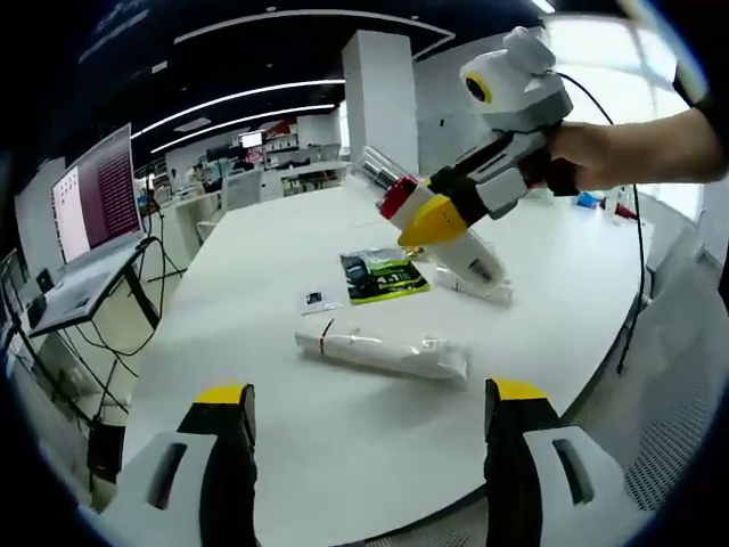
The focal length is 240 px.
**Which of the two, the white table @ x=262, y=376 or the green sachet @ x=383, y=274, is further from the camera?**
green sachet

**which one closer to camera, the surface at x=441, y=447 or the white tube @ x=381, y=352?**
surface at x=441, y=447

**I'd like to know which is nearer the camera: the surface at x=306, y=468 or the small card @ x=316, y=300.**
surface at x=306, y=468

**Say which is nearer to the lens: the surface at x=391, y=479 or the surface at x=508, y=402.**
surface at x=508, y=402

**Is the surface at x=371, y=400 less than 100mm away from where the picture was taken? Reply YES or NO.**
NO

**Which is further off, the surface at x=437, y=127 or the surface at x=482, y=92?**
surface at x=437, y=127

